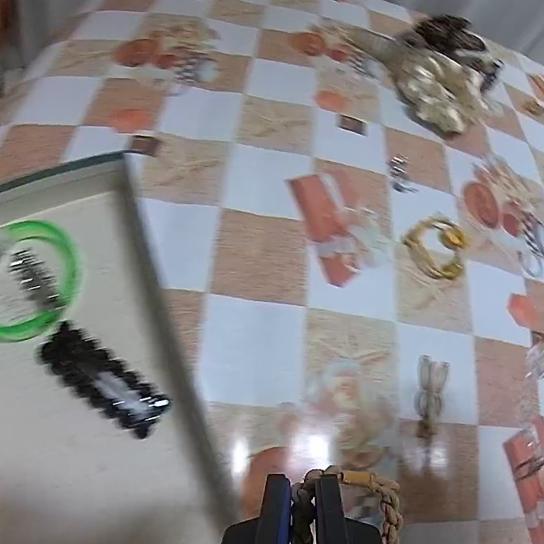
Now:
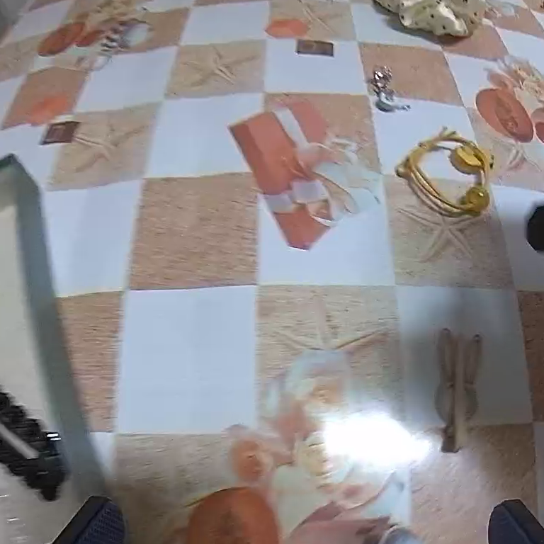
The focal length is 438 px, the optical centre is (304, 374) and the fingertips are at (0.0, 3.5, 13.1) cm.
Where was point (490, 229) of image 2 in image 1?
[461, 292]
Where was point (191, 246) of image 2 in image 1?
[258, 269]
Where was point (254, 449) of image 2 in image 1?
[297, 421]
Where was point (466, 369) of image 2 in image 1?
[437, 384]
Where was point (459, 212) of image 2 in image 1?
[441, 277]
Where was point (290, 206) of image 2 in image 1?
[330, 253]
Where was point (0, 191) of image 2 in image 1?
[96, 180]
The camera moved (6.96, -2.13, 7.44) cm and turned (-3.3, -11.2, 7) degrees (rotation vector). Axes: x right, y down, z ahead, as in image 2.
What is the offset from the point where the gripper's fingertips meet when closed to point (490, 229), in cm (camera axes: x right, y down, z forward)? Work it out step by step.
Match in image 1: (461, 292)
Lens distortion: too large to triangulate
Depth by eye ≈ 20.9 cm
Right of the camera ≈ 9.9 cm
Down from the camera ≈ -7.7 cm
Offset = (right, down, depth) - fingertips = (9.9, -7.7, 20.9) - (0.0, 3.5, 13.1) = (9.9, -11.2, 7.8) cm
Between the fingers? no
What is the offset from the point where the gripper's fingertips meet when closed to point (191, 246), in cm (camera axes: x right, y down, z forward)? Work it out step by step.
Match in image 1: (258, 269)
Lens distortion: small
With the camera's turn undone = (258, 269) rotated by (3.3, 11.2, -7) degrees = (329, 244)
Shift in x = 329 - 191 = 138 px
Pixels from centre = 329 - 304 = 25 px
Depth = (focal length * move right - pixels from centre * move ahead) / shift = (438 * 6.96 - 25 * 7.44) / 138 = (3048.48 - 186) / 138 = 2862.48 / 138 = 20.7 cm
Right of the camera ≈ -5.6 cm
Down from the camera ≈ -6.4 cm
Offset = (right, down, depth) - fingertips = (-5.6, -6.4, 20.7) - (0.0, 3.5, 13.1) = (-5.6, -9.9, 7.6) cm
Between the fingers? no
